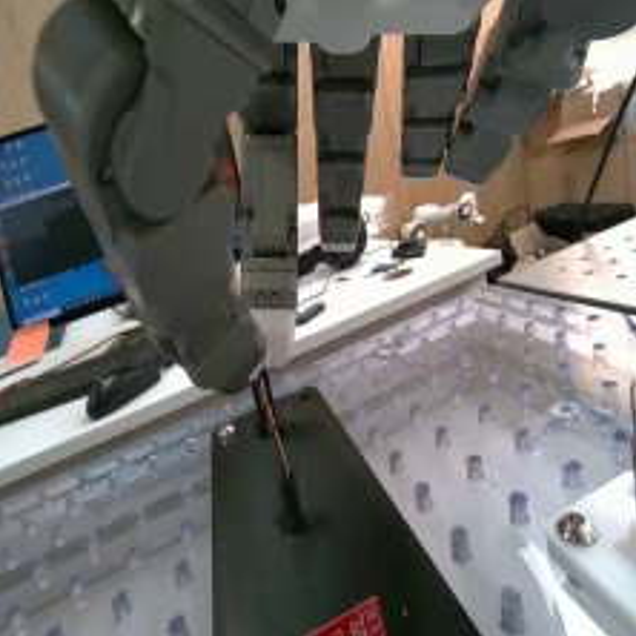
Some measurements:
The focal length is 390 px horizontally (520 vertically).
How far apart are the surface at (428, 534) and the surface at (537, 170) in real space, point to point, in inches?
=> My estimate is 130.2 in.
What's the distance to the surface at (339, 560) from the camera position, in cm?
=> Maybe 13.0 cm.
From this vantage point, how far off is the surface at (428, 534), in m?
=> Close to 0.141 m.
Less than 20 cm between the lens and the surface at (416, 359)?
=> no
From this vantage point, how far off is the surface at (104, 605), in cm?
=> Roughly 15.8 cm.
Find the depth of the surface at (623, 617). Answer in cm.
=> Somewhere near 9.5 cm.
